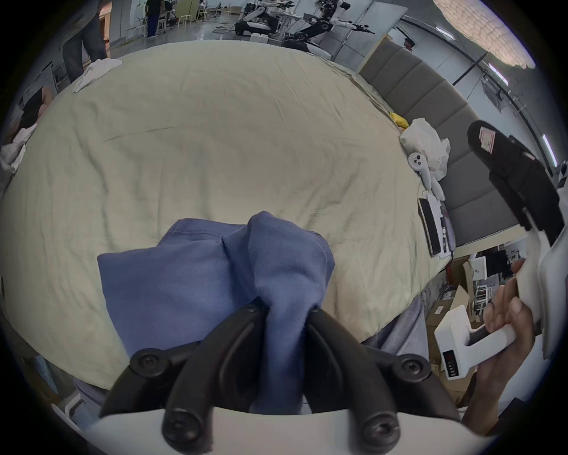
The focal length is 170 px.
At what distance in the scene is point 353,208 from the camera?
0.25 metres

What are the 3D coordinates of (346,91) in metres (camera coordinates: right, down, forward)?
(0.221, -0.489, 0.441)

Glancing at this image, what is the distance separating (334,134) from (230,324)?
0.36 metres

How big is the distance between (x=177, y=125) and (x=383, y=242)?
1.260 feet

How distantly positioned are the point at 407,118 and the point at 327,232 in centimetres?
79.2

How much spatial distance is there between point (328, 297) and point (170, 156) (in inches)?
10.69

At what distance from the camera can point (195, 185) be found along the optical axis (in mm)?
175

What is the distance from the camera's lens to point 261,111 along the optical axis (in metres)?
0.25

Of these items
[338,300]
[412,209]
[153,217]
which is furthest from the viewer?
[412,209]

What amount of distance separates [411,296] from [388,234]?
0.14 meters

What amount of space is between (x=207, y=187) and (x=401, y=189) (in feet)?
1.36

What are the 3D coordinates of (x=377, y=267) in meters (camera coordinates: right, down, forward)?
(0.149, 0.063, 0.235)

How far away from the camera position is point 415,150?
16.34 inches

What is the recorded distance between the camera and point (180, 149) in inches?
7.09

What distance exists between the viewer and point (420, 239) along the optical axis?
31.4cm

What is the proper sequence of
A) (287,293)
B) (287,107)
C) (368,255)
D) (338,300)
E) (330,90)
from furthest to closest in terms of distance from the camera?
(330,90) → (287,107) → (368,255) → (338,300) → (287,293)

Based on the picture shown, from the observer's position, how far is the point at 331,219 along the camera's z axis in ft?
0.75

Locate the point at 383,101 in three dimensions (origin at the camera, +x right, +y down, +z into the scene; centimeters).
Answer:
(48.5, -61.8, 56.8)

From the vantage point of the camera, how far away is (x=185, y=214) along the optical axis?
0.16 metres

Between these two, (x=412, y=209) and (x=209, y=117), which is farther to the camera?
(x=412, y=209)

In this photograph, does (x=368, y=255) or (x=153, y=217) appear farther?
(x=368, y=255)

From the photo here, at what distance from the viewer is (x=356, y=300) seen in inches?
8.01
